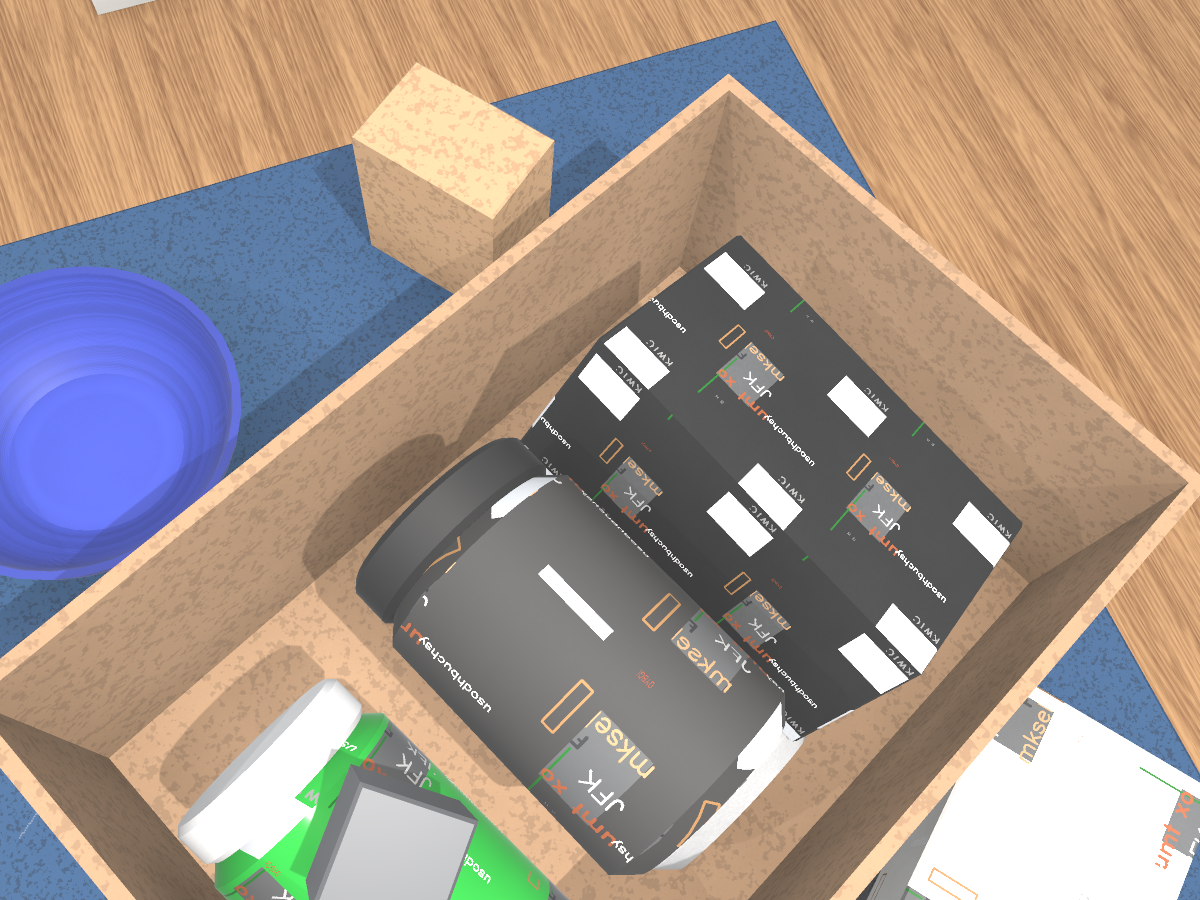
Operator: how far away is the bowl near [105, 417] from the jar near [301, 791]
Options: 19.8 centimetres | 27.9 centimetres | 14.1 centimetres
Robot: 19.8 centimetres
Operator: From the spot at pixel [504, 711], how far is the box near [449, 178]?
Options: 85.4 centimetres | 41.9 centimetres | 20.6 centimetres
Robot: 20.6 centimetres
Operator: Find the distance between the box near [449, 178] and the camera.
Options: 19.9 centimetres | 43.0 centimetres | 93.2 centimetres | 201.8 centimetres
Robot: 43.0 centimetres
